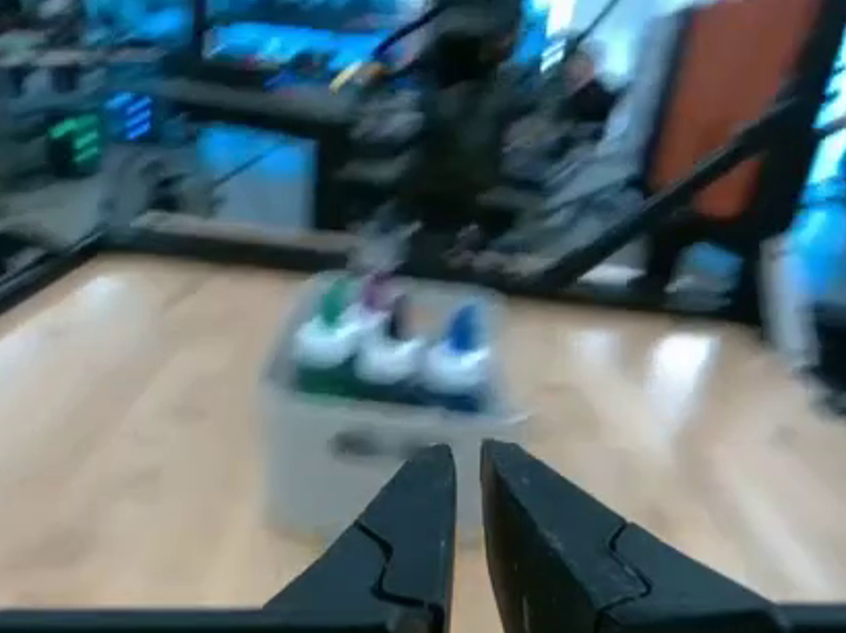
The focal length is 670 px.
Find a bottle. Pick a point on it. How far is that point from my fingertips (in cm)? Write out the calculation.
Where the fingertips would meet: at (462, 460), depth ≈ 11.0 cm
Bottle: at (458, 369), depth ≈ 34.1 cm
Forward = object depth - fingertip depth = 34.1 - 11.0 = 23.1 cm
Right of the fingertips ≈ 1.9 cm
Down from the fingertips ≈ -0.6 cm
Total distance = sqrt(forward^2 + right^2 + down^2) = sqrt(23.1^2 + 1.9^2 + (-0.6)^2) = 23.2 cm
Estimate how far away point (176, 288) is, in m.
0.674
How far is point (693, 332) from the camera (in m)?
0.723
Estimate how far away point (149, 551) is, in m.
0.333
